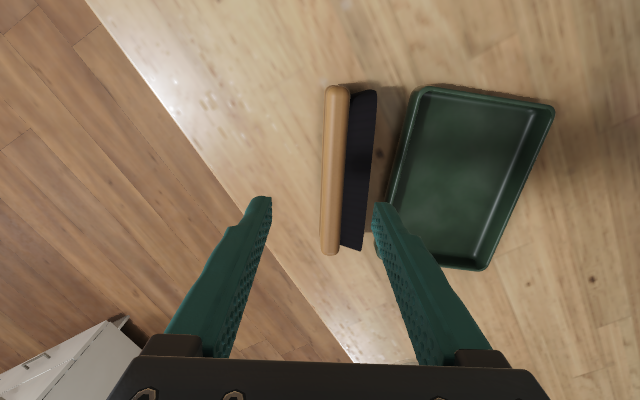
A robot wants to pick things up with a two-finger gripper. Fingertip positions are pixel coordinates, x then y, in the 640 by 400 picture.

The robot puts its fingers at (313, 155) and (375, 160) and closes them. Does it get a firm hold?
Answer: Yes

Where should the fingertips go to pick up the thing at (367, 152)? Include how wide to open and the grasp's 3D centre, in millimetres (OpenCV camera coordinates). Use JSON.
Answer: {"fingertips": [[311, 169], [376, 171]], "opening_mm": 60, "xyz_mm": [22, -27, 268]}

